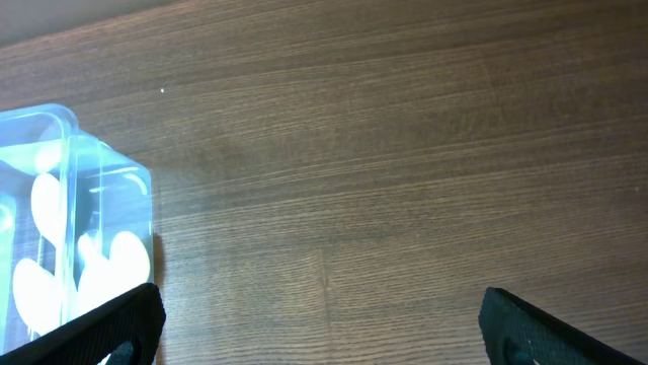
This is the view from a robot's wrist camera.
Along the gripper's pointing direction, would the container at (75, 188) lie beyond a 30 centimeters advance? no
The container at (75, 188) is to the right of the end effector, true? no
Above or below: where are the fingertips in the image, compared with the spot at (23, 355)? above
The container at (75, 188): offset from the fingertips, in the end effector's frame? left 21.0 centimeters; down 4.9 centimeters; forward 17.6 centimeters
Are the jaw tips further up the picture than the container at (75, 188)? no
